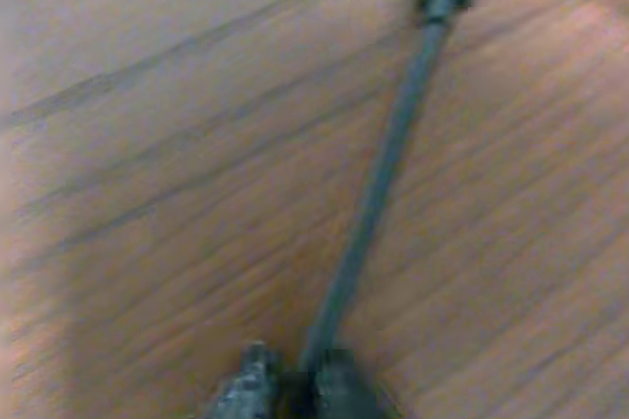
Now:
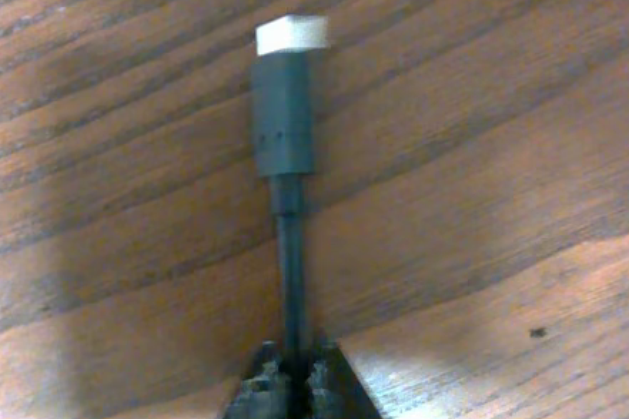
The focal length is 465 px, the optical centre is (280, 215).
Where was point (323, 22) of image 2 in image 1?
out of view
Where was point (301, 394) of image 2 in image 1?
on the gripper
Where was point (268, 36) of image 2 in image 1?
out of view
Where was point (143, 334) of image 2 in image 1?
out of view
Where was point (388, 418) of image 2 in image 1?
out of view
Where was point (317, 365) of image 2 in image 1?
on the gripper
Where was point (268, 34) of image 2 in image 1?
out of view
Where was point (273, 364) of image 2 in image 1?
on the gripper
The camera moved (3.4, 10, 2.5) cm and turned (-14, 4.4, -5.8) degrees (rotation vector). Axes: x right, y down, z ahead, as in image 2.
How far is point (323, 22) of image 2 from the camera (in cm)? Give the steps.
Match in image 1: out of view, so can't triangulate
Depth by eye ≈ 8.6 cm
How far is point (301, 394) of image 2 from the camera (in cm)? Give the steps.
Match in image 1: it moves with the camera, so can't triangulate
Depth by eye ≈ 7.6 cm
